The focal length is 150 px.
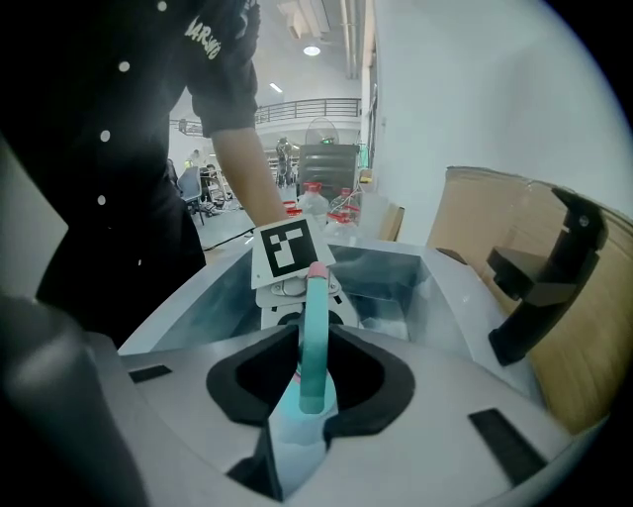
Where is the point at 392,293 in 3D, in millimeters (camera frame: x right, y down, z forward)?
(186, 104, 328)

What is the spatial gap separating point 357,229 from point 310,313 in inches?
32.44

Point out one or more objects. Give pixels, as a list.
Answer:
- black tap (541,272)

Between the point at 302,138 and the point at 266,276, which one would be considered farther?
the point at 302,138

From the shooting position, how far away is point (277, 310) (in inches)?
6.85

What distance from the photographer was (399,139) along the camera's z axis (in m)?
0.844

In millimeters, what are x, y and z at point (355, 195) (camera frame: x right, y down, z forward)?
(309, -413, 1069)

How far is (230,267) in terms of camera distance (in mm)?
236

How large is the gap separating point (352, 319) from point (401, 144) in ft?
3.840

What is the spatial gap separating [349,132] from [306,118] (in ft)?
5.115

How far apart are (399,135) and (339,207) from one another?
0.711m

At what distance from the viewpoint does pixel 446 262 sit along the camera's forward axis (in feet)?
0.811

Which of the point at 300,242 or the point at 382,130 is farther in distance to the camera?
the point at 382,130

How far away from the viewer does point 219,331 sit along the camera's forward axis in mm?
208

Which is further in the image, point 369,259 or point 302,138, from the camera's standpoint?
point 302,138

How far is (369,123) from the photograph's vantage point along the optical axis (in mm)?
3695

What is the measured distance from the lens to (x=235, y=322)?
0.254 meters

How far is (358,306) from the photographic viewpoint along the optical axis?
0.324 m
